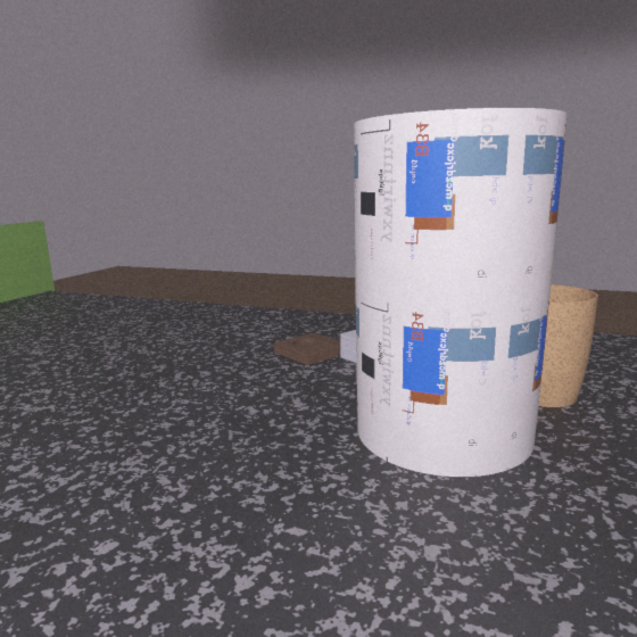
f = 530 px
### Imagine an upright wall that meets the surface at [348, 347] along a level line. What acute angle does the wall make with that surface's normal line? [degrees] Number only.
90

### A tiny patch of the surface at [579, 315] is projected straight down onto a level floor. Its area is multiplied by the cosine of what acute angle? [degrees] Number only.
90

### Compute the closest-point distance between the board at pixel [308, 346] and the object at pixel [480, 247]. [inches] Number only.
5

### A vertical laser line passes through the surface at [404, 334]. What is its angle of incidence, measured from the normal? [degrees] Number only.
89

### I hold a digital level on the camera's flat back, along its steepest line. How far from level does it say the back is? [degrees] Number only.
75

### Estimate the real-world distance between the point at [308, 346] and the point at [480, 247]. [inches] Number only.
13

